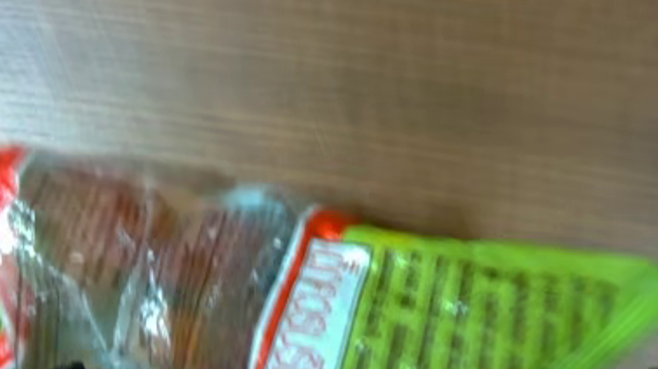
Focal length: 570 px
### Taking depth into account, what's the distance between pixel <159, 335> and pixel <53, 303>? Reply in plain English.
The estimated distance from pixel <53, 303> to pixel <159, 335> is 28 mm.

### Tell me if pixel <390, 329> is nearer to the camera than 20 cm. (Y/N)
Y

